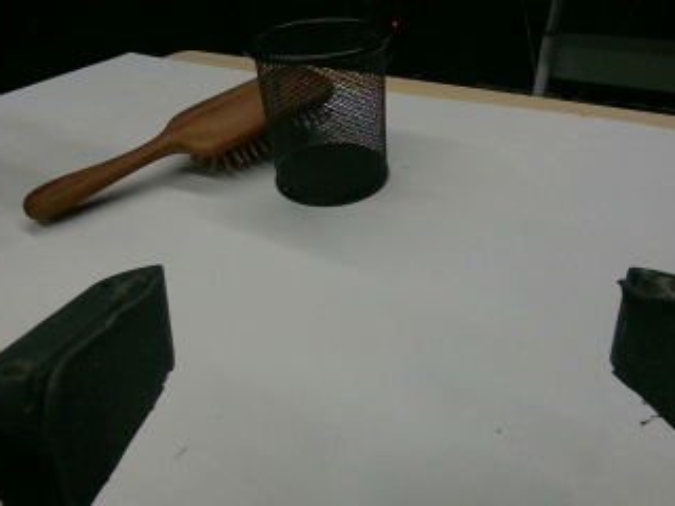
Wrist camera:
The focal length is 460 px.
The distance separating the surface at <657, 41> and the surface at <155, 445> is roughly 1642 millimetres.
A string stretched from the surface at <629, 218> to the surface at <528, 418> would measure 162 millimetres.
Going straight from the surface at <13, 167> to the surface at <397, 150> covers 324 millimetres.
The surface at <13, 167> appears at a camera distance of 393 millimetres.
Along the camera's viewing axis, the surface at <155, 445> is 184 millimetres out.
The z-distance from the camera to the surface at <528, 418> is 178 millimetres.
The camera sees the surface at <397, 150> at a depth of 361 millimetres.
